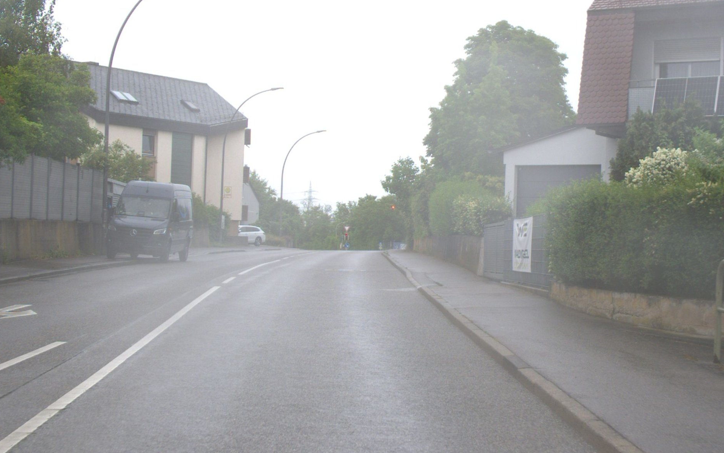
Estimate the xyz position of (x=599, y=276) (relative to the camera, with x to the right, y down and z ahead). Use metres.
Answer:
(3.20, 0.67, 17.82)

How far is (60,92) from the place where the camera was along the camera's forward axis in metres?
39.2

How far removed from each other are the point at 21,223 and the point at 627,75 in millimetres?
16778

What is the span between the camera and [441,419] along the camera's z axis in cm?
1001

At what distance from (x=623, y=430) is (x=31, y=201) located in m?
29.0

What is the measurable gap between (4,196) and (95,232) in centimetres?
1008

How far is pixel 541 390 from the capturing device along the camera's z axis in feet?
36.0

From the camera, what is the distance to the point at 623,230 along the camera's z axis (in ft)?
56.1

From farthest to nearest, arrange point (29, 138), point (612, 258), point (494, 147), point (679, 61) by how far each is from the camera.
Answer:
point (494, 147)
point (679, 61)
point (29, 138)
point (612, 258)

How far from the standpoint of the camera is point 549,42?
224ft

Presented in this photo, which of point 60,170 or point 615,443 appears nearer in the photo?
point 615,443

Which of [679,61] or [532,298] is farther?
[679,61]

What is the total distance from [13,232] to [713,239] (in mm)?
22732

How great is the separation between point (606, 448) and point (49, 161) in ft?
102

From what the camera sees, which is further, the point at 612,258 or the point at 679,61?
the point at 679,61

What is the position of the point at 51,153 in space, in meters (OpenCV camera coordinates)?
(-9.19, -2.15, 39.15)

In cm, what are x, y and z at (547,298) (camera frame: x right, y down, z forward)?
(315, 121, 2239)

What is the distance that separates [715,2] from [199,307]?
20.1 meters

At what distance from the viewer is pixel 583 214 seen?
18.7 meters

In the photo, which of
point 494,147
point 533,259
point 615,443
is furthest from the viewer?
point 494,147

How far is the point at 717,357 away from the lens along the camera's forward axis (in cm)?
1410

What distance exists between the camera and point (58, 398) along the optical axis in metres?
11.0

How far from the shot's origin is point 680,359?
13.8 meters
